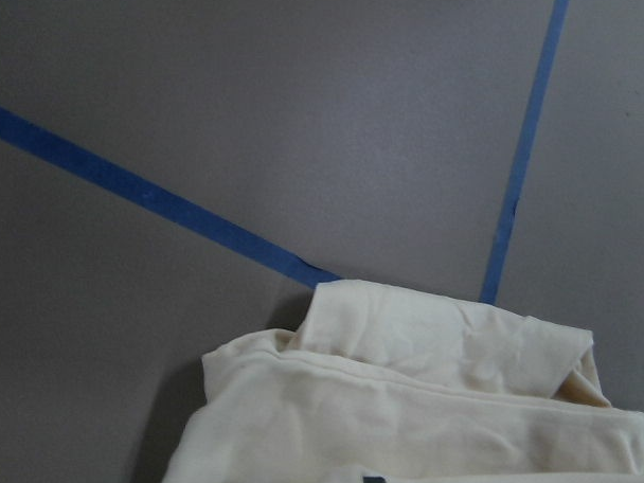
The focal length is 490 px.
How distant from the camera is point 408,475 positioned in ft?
0.691

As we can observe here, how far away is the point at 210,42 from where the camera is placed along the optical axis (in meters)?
0.208

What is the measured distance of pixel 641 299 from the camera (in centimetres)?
30.2

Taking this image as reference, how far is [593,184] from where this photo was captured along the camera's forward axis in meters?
0.298

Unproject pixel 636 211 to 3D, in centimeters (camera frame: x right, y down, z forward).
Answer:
(19.9, -1.9, 31.1)

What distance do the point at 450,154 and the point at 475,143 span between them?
0.061 ft

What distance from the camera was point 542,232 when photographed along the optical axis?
275mm

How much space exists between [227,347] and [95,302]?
2.00 inches

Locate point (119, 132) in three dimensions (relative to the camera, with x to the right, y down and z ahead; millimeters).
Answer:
(-77, -41, 188)

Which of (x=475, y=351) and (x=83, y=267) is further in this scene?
(x=475, y=351)

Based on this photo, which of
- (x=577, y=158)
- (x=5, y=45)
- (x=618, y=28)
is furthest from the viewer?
(x=618, y=28)

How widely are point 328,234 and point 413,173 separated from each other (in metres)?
0.057

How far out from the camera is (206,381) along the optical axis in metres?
0.187

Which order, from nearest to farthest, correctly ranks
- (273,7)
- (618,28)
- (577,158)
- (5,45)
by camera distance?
(5,45) < (273,7) < (577,158) < (618,28)

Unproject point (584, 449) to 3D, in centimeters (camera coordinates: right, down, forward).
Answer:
(13.3, 10.6, 24.9)

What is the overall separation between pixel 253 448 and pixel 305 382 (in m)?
0.031

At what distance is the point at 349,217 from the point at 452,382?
0.292 feet

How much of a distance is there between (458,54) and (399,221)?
0.337 feet

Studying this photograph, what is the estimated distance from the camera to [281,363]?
190mm

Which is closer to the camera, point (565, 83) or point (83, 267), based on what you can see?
point (83, 267)

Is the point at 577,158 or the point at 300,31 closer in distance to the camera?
the point at 300,31

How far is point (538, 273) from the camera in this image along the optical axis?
0.269 meters

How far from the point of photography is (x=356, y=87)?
23.6 cm
